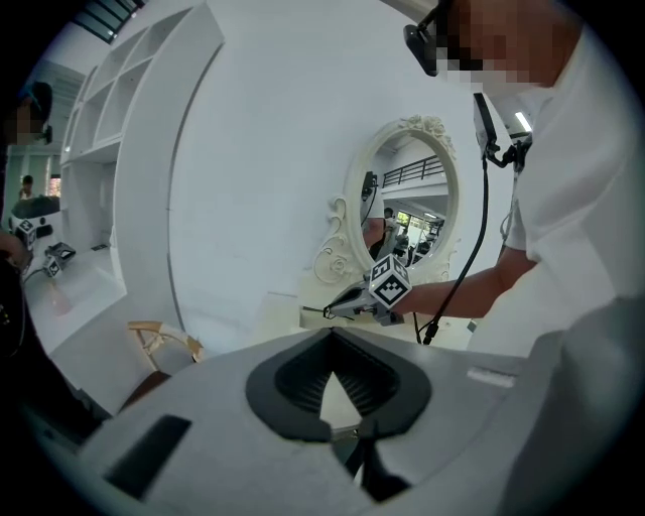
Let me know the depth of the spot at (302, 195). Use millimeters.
About 525 mm.
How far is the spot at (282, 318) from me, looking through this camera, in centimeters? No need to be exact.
About 48 cm.
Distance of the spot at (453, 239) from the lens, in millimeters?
About 619 mm.
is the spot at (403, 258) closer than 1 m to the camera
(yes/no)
Yes.
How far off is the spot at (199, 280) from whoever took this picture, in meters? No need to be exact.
About 0.58 m.
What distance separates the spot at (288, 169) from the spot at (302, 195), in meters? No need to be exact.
About 0.11 m.
